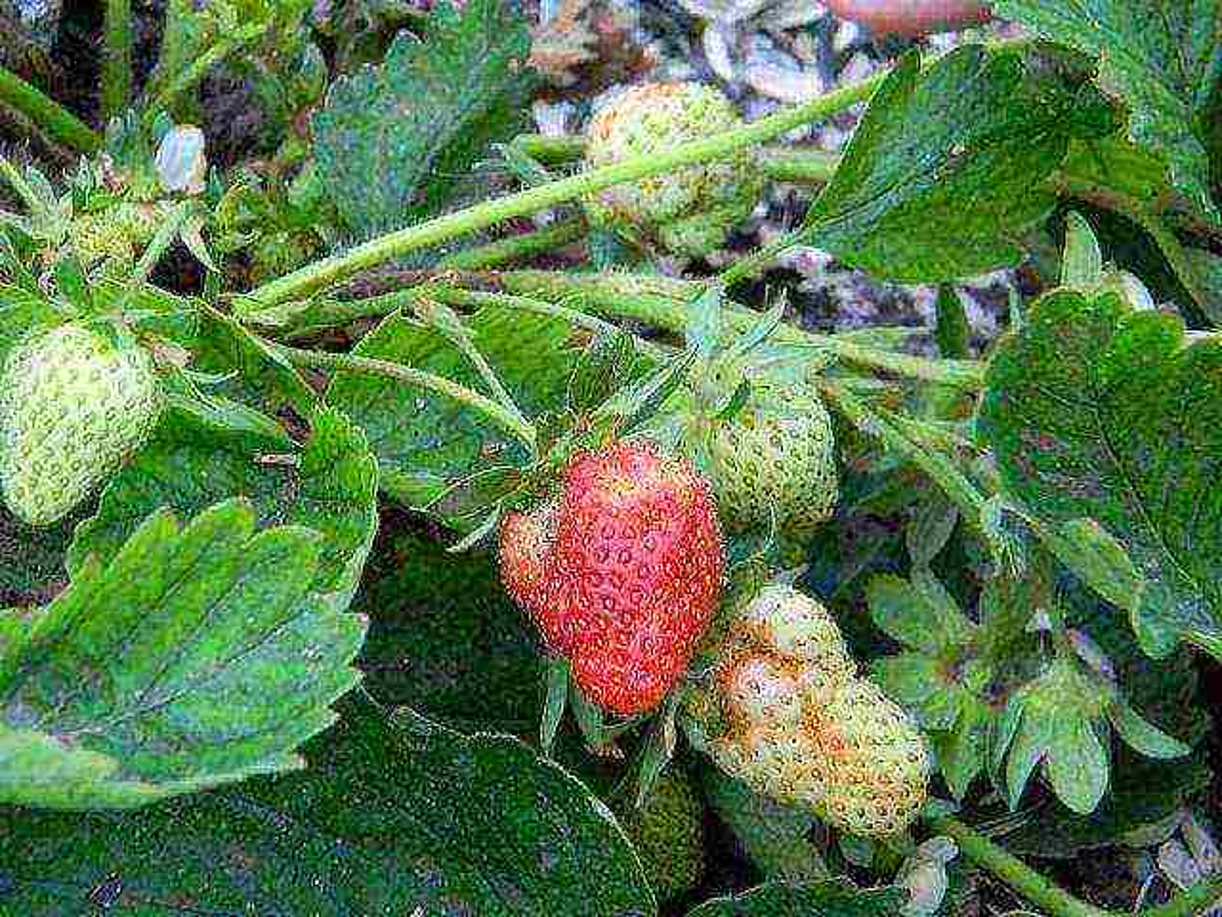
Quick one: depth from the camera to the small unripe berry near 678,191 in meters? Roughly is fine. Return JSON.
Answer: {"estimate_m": 0.36}
